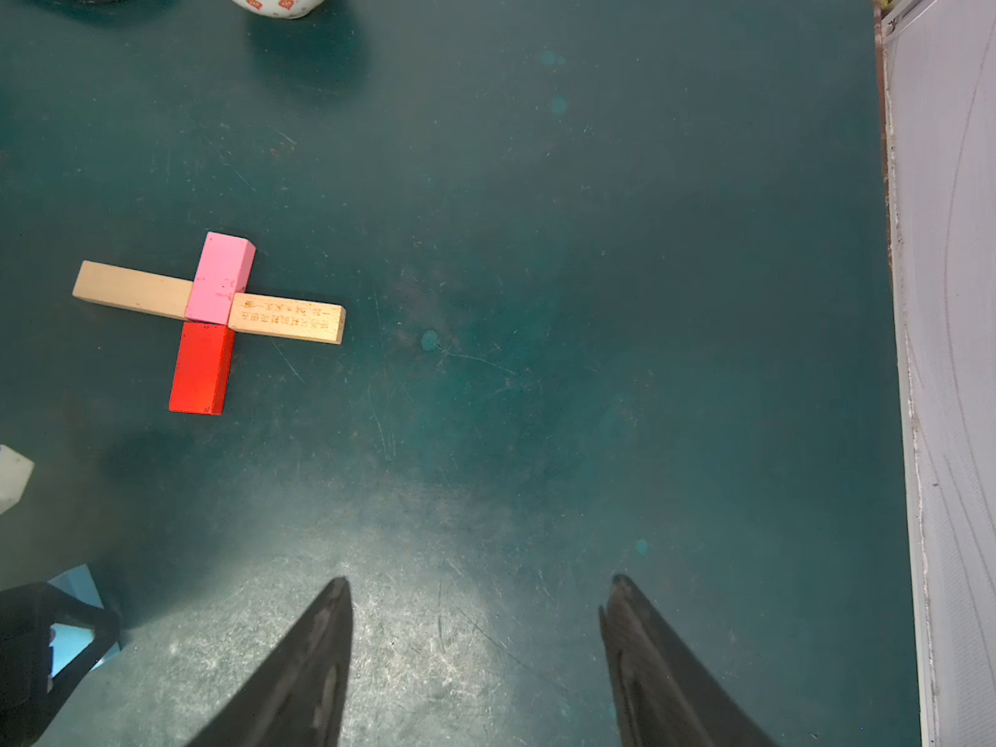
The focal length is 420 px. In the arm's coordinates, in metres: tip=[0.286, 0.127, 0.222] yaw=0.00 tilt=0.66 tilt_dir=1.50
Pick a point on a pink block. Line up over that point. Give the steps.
Pink block: pixel (226, 263)
Spot straight below the gripper: (449, 504)
Gap right in the image: about -0.167 m
Gap up in the image: about 0.159 m
Image right, in the arm's axes = (cos(yaw), sin(yaw)) = (cos(0.00), sin(0.00)) = (1.000, 0.000)
Image up, in the arm's axes = (-sin(yaw), cos(yaw)) = (0.000, 1.000)
Move = gap right * image right + gap up * image up = -0.167 * (1.000, 0.000) + 0.159 * (0.000, 1.000) = (-0.167, 0.159) m
New position = tip + move = (0.286, 0.127) + (-0.167, 0.159) = (0.119, 0.286) m
Distance to move = sqrt((-0.167)^2 + 0.159^2) = 0.231 m
Already lined up (within 0.02 m)? 0.231 >= 0.02, so no
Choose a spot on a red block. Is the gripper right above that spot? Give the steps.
Red block: pixel (205, 348)
Spot straight below the gripper: (449, 504)
Gap right in the image: about -0.175 m
Gap up in the image: about 0.099 m
Image right, in the arm's axes = (cos(yaw), sin(yaw)) = (cos(0.00), sin(0.00)) = (1.000, 0.000)
Image up, in the arm's axes = (-sin(yaw), cos(yaw)) = (0.000, 1.000)
Move = gap right * image right + gap up * image up = -0.175 * (1.000, 0.000) + 0.099 * (0.000, 1.000) = (-0.175, 0.099) m
New position = tip + move = (0.286, 0.127) + (-0.175, 0.099) = (0.111, 0.226) m
Distance to move = sqrt((-0.175)^2 + 0.099^2) = 0.201 m
Lined up (within 0.02 m)? 0.201 >= 0.02, so no
